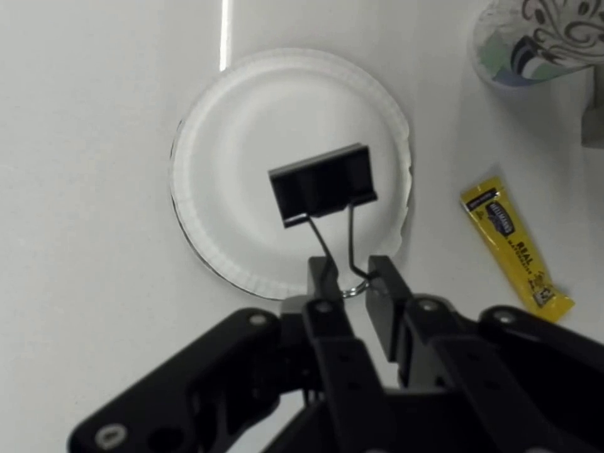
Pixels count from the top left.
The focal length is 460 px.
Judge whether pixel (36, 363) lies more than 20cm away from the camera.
yep
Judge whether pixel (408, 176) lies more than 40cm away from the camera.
nope
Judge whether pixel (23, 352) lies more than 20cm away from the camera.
yep
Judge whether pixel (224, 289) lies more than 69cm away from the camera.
nope
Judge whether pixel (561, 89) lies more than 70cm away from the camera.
nope
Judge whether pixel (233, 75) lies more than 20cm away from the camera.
yep
